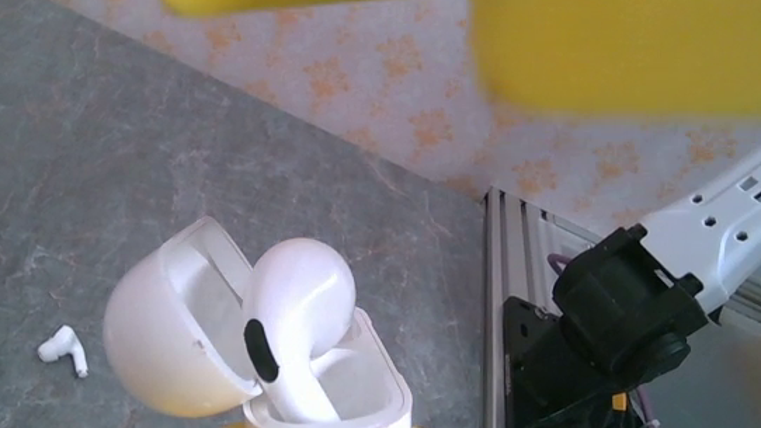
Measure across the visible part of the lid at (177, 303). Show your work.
Real size: about 2.2 cm
Edge pixels: (172, 239), (186, 416)
Apparent size = sqrt((186 - 172)^2 + (416 - 239)^2) = 178 px
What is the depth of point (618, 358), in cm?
34.9
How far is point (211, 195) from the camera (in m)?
0.484
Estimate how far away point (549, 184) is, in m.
0.678
